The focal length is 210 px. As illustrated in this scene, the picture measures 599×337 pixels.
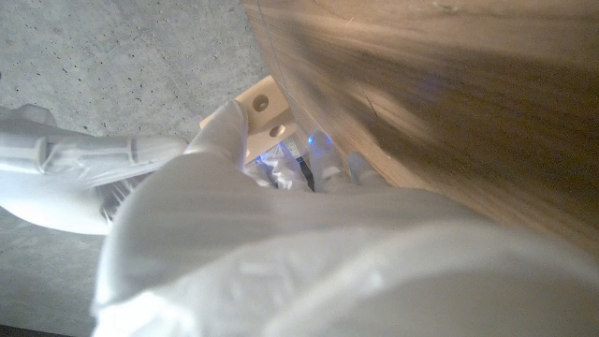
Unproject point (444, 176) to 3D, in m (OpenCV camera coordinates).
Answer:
(0.104, 0.002, 0.144)

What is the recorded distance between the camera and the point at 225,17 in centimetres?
60.6

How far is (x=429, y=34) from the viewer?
0.11m

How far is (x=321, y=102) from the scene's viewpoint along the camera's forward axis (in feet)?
1.05

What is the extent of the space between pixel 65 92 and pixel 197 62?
1.170 feet

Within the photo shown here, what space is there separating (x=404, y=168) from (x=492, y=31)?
0.374 feet

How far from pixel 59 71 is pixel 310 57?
2.292 ft

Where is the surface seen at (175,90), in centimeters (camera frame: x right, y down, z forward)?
(-38.2, -24.6, 66.7)

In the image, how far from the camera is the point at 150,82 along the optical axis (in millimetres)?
633

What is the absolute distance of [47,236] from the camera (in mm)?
790

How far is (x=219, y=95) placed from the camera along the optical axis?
28.41 inches

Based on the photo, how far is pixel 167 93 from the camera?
0.66m

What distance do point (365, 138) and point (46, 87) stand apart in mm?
829

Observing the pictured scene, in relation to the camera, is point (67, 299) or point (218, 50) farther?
point (67, 299)

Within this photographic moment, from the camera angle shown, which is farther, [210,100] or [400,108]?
[210,100]

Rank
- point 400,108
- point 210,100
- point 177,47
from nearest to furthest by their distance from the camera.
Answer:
1. point 400,108
2. point 177,47
3. point 210,100

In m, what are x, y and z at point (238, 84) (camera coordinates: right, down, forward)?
(-0.196, -0.285, 0.723)

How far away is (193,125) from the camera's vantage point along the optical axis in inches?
29.50

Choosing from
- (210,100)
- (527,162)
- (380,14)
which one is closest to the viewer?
(527,162)

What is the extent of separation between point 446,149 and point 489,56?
0.06m

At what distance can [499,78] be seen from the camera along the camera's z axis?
88mm

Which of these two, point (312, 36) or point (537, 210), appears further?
point (312, 36)

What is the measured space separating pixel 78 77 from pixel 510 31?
0.85 m
